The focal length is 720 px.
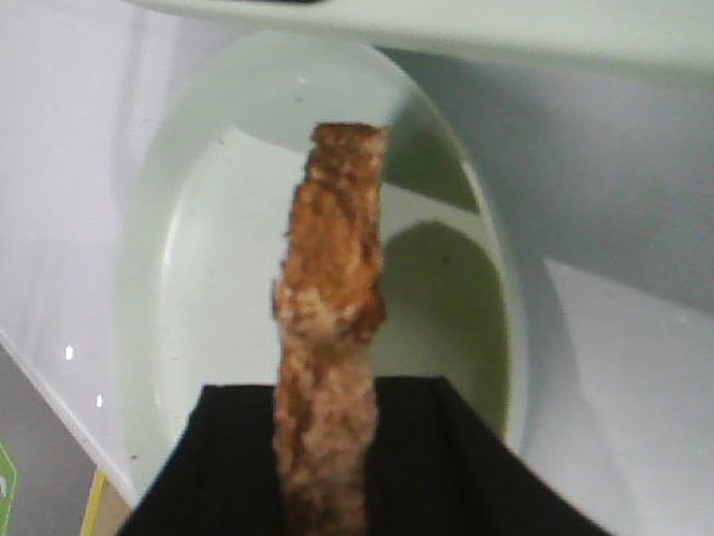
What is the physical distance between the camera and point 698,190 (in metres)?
0.152

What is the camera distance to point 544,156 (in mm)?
175

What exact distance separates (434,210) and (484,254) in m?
0.019

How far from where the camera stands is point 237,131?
25.5 centimetres

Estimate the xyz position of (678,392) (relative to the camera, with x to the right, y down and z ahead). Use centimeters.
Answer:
(6.5, 2.5, 15.5)

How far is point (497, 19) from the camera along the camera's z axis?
117mm

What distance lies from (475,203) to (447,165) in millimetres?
14

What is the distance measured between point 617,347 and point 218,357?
0.147 metres

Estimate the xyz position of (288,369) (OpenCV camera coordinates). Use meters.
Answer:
(-0.009, 0.013, 0.091)

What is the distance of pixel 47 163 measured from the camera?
0.391 metres

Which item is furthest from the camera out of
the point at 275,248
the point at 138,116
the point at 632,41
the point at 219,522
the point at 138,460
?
the point at 138,116

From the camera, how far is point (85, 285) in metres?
0.349

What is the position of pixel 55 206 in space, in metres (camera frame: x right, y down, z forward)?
(-0.163, -0.033, 0.380)

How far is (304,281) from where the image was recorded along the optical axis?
8.8cm

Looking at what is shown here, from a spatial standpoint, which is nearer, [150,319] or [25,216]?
[150,319]

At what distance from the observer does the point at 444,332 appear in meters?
0.190

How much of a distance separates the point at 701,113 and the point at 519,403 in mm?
70

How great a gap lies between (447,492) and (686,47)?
0.214 feet

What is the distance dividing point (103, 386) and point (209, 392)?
0.244 meters

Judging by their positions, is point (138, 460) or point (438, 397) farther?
point (138, 460)

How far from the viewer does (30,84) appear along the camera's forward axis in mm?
413

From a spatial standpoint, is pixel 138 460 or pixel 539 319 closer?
pixel 539 319

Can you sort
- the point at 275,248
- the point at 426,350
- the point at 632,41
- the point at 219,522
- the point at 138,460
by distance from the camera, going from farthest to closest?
1. the point at 138,460
2. the point at 275,248
3. the point at 426,350
4. the point at 632,41
5. the point at 219,522
